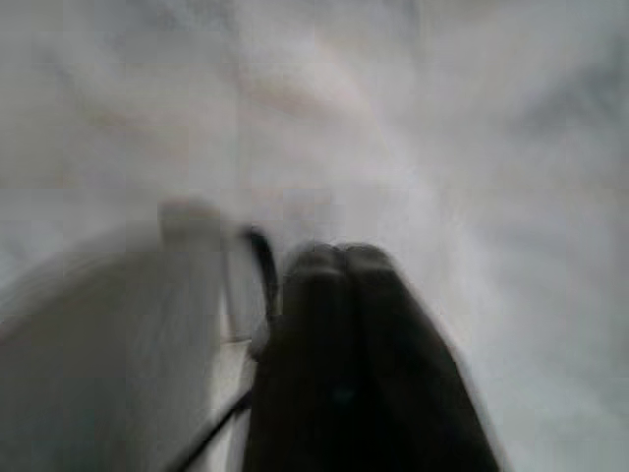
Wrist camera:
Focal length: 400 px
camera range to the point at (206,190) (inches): 24.6
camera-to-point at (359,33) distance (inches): 24.3
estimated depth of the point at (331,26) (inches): 24.3
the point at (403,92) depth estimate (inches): 24.4
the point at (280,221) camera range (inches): 24.5
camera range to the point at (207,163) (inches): 24.6
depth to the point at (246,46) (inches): 24.3
